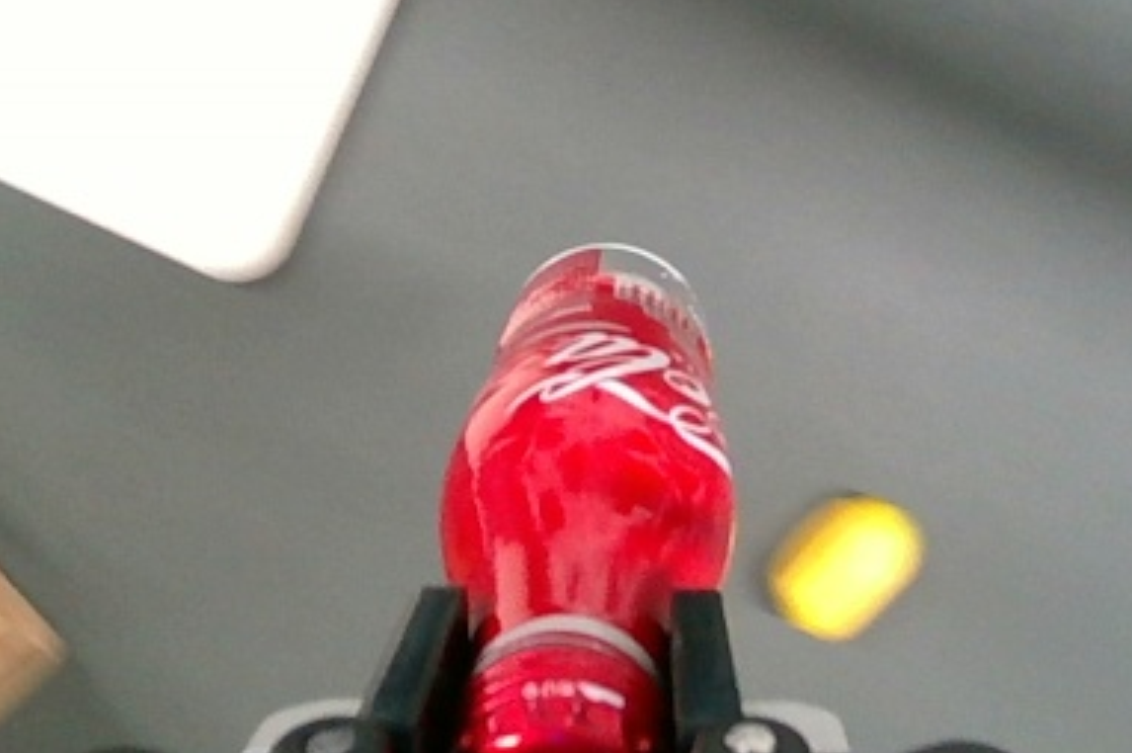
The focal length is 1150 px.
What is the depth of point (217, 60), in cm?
60.7
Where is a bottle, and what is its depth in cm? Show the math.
Position in the image: (588, 455)
Edge pixels: (457, 585), (718, 585)
Size in pixels = 718 − 457 = 261 px
True size ≈ 3.4 cm
Depth = focal length × true size ÷ size in pixels = 1150 × 3.4 ÷ 261 = 15.0 cm
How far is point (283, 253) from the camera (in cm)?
61.9
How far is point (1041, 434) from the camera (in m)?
0.639
